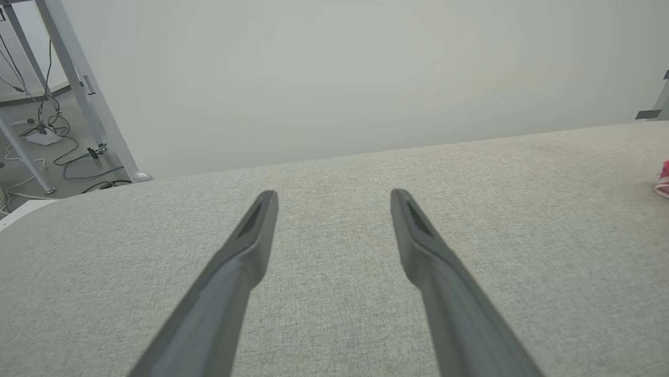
[INFO] distance from camera to the spot at (550, 296): 0.190 metres
[INFO] the spot at (527, 339) camera range: 0.170 metres
[INFO] the spot at (442, 175) or the floor @ (66, 148) nearer camera: The spot at (442, 175)
